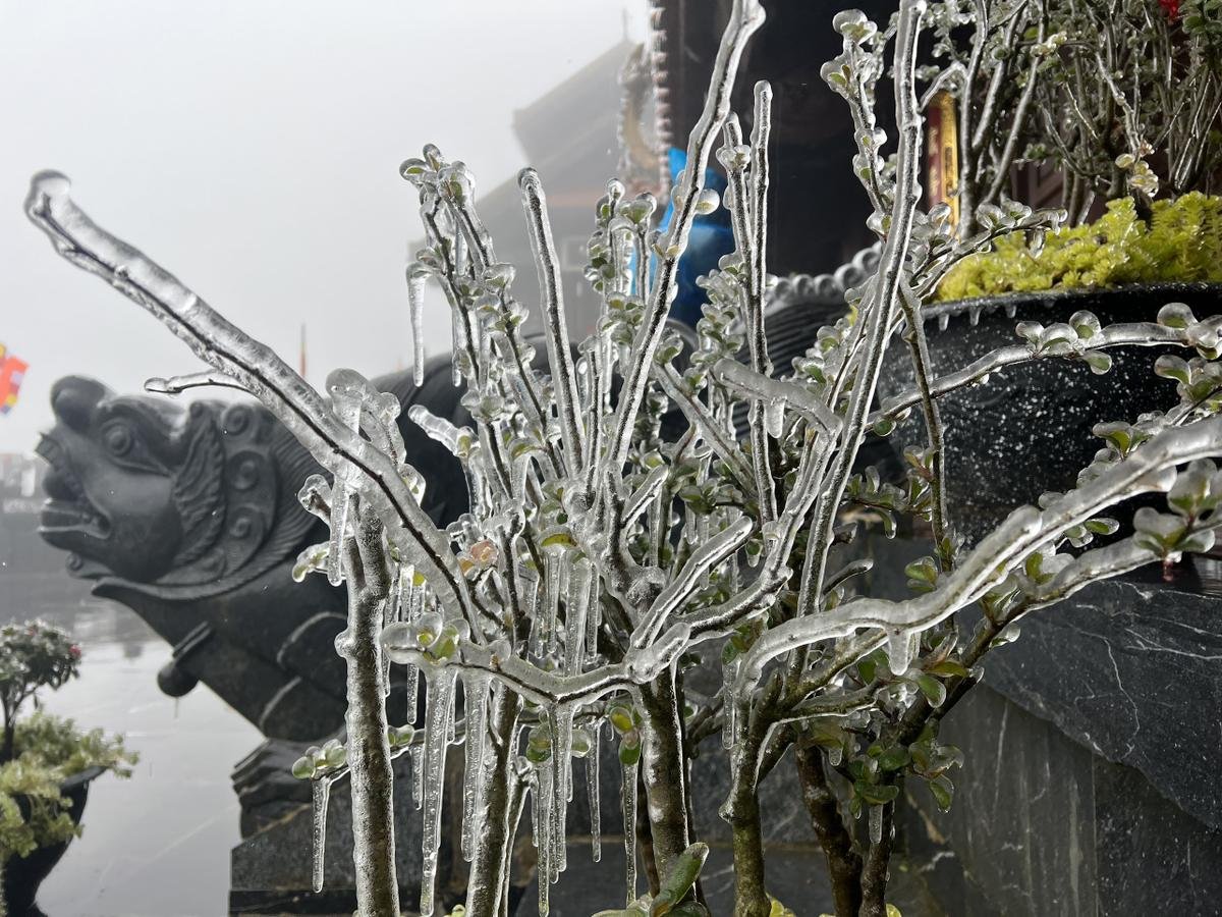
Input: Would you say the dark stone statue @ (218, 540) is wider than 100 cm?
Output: nope
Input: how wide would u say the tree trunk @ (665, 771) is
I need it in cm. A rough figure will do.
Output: About 2 cm.
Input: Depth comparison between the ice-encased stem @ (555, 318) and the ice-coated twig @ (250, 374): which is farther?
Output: It's the ice-encased stem.
